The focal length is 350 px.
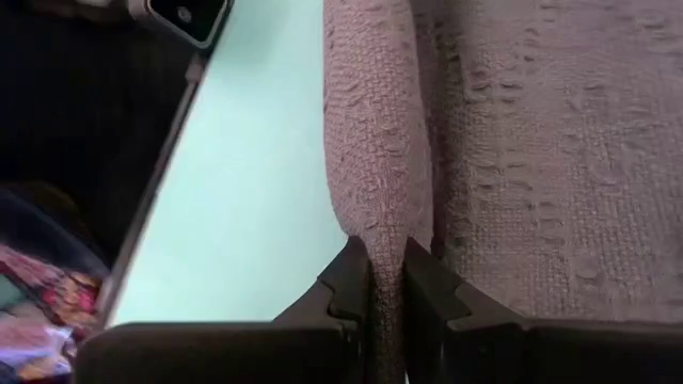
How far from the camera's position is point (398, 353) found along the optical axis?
0.09 metres

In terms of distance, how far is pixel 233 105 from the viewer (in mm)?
216

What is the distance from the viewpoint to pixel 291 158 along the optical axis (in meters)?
0.19

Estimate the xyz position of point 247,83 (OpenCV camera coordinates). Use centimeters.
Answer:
(-5.9, -6.8, 21.5)

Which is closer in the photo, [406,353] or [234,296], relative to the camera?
[406,353]

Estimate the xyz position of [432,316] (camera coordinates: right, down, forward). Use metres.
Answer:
(0.018, 0.024, 0.067)

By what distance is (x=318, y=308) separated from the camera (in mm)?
62

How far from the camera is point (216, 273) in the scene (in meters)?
0.19

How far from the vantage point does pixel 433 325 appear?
0.07 m

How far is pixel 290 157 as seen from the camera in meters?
0.19

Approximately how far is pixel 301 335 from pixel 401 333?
5.9 cm

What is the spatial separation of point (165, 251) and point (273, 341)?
8.02 inches

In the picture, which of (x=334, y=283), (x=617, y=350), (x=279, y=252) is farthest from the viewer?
(x=279, y=252)

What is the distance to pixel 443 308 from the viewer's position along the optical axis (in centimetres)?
6.4

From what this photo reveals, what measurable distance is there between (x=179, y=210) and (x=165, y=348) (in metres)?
0.20

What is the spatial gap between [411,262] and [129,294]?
0.20 metres

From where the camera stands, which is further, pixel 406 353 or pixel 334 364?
pixel 406 353
